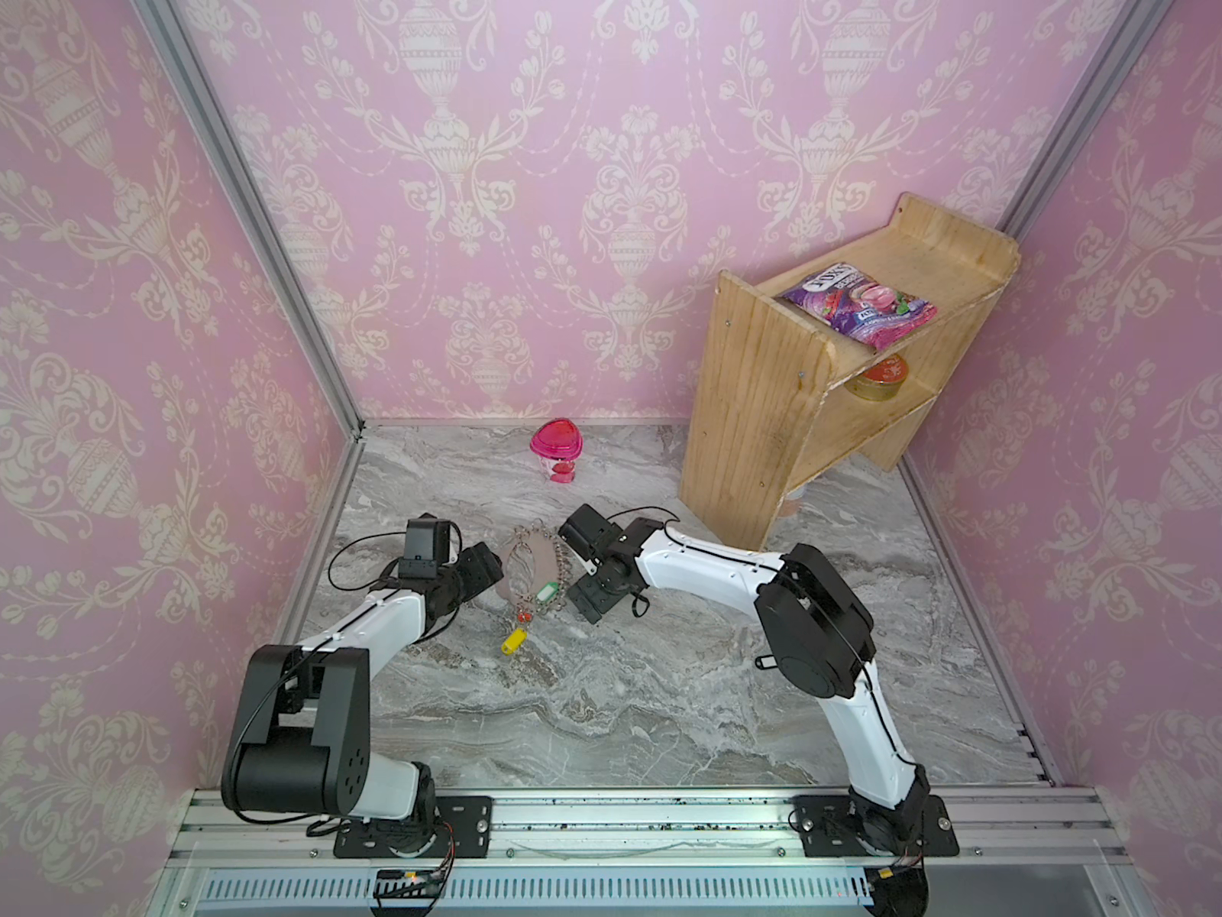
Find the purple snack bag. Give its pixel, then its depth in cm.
(850, 302), 73.1 cm
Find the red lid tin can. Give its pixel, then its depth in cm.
(881, 382), 94.9 cm
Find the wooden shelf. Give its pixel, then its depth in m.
(778, 404), 0.754 m
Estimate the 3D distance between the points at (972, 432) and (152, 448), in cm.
128.9
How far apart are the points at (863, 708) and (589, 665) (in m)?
0.424
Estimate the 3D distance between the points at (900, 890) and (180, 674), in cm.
98.3
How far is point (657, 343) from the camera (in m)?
1.119
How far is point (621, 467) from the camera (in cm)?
116.2
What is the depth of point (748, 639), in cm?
92.0
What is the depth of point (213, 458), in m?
0.833
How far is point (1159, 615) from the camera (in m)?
0.690
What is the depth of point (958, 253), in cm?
85.4
